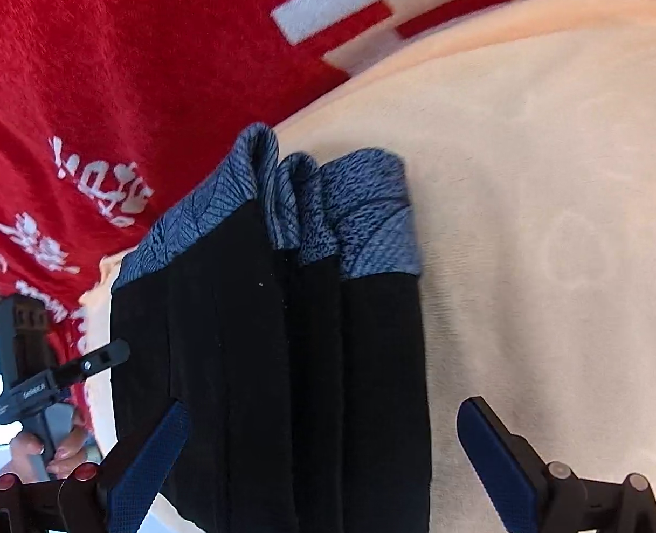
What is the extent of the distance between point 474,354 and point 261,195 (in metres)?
0.11

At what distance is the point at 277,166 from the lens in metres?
0.14

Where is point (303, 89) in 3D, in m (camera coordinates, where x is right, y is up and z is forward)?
(-0.014, 0.112, 0.187)

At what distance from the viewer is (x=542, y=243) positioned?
103mm

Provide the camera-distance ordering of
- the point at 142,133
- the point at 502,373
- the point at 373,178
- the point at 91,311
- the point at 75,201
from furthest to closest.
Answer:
the point at 91,311 → the point at 75,201 → the point at 142,133 → the point at 373,178 → the point at 502,373

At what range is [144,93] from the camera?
0.552ft

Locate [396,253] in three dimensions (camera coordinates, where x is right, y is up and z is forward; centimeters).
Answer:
(2.7, 0.6, 12.9)

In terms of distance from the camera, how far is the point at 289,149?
0.670 feet

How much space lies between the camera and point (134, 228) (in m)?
0.35

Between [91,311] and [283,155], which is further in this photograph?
[91,311]

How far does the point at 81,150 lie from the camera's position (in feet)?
0.69

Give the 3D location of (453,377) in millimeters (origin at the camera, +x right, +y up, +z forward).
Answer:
(49, -42, 118)

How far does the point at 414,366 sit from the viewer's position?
0.391 feet

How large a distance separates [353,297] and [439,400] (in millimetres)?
55

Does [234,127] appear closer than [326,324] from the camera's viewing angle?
No

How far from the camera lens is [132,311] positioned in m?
0.24

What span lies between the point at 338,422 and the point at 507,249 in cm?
9.2

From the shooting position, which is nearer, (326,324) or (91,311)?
(326,324)

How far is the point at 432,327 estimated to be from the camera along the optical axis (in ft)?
0.42

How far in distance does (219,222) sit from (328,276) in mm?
57

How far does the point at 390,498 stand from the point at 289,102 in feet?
0.74

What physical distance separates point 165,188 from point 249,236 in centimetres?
20.4

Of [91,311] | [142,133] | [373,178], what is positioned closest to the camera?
[373,178]
